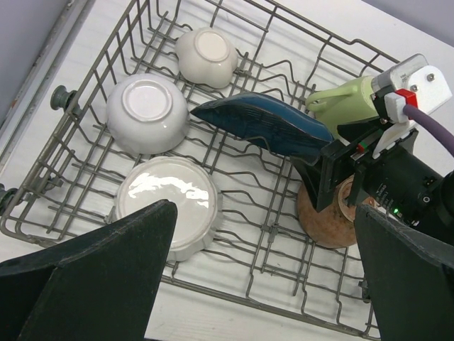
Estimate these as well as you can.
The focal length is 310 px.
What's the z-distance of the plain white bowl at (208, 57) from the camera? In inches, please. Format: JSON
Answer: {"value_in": 17.6}
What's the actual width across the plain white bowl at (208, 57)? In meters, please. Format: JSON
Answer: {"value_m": 0.094}
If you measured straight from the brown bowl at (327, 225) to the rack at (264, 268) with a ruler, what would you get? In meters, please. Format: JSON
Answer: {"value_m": 0.109}
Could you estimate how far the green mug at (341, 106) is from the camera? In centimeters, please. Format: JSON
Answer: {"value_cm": 47.0}
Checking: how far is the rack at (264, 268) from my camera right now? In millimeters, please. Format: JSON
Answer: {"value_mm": 439}
